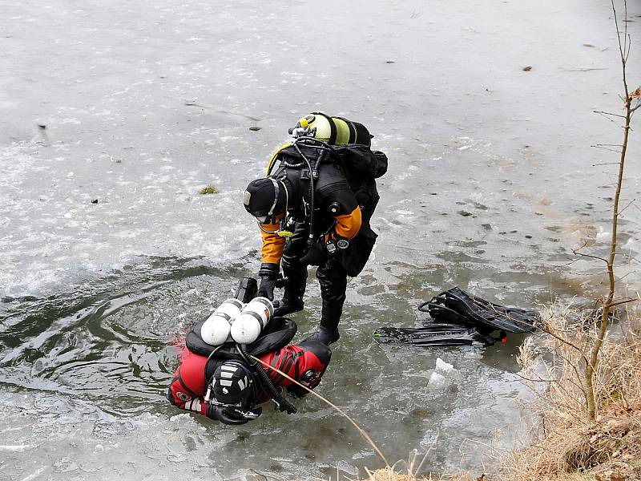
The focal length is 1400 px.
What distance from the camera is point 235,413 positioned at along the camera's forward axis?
744 cm

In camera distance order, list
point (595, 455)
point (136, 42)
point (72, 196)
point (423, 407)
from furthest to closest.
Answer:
1. point (136, 42)
2. point (72, 196)
3. point (423, 407)
4. point (595, 455)

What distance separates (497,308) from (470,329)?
13.0 inches

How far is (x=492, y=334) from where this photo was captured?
9.42 metres

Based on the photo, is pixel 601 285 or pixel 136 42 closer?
pixel 601 285

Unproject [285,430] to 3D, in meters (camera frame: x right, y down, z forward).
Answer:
(-0.19, 1.04, 7.65)

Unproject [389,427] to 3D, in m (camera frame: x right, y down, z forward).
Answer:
(0.38, 1.03, 7.70)

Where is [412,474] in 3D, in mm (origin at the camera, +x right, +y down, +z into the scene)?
(425, 1081, 6473)

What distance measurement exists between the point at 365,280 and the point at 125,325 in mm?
1975

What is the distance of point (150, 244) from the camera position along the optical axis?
11359 mm

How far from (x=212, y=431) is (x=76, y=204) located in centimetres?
520

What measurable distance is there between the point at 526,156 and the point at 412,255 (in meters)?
3.31

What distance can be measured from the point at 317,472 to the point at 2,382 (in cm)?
241

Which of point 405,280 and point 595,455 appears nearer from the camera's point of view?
point 595,455

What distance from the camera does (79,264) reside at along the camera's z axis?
10781mm

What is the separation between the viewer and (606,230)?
37.5 feet

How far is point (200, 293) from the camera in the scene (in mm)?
10219

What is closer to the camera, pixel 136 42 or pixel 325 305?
pixel 325 305

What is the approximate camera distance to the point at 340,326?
9523 mm

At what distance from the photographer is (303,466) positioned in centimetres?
710

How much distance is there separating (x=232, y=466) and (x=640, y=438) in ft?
7.30

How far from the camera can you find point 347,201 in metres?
7.93

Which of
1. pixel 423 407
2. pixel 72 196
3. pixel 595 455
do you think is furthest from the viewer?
pixel 72 196
